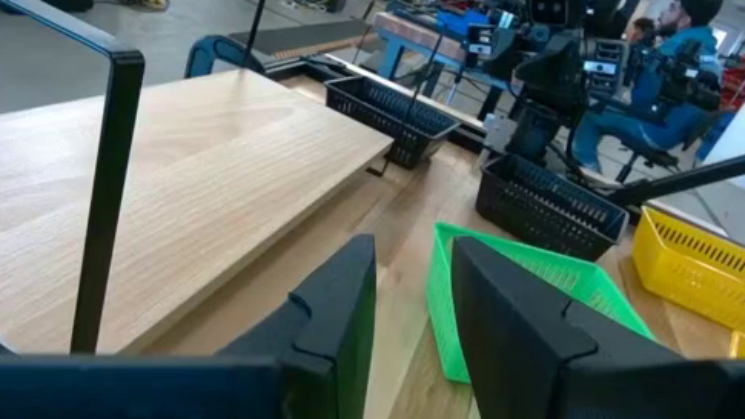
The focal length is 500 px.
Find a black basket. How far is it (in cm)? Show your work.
Pixel: (543, 207)
Edge pixels: (481, 178), (613, 244)
Apparent span = sqrt((613 - 481)^2 + (244 - 178)^2) = 148 px
Real span: about 14.5 cm
Distance from the camera = focal length * real span / apparent span = 500 * 14.5 / 148 = 49.0 cm
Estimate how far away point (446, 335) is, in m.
0.328
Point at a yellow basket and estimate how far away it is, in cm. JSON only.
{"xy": [699, 269], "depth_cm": 50.6}
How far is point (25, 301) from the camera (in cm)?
21.0
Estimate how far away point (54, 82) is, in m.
2.054
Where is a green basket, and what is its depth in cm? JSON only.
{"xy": [576, 277], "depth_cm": 40.1}
